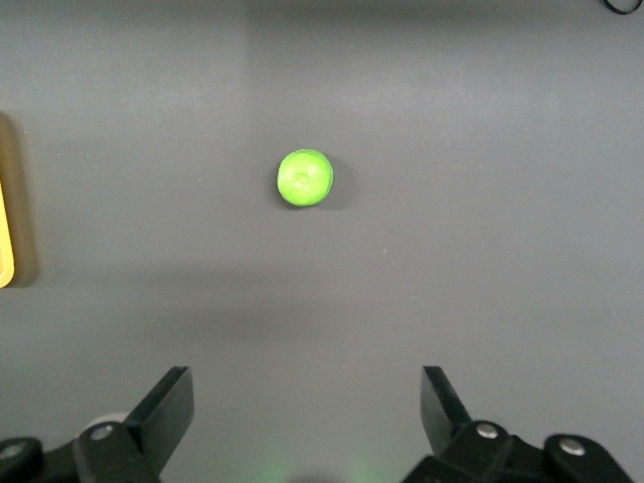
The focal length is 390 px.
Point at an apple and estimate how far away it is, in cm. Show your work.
Pixel: (306, 179)
Opposite edges: (305, 149), (305, 206)
Size in the image = 206 − 149 = 57 px
Real size ≈ 7.2 cm
Depth = focal length × real size / size in the image = 390 × 7.2 / 57 = 49.3 cm
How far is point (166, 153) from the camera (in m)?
0.550
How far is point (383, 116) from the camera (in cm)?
53.5
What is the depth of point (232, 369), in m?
0.621
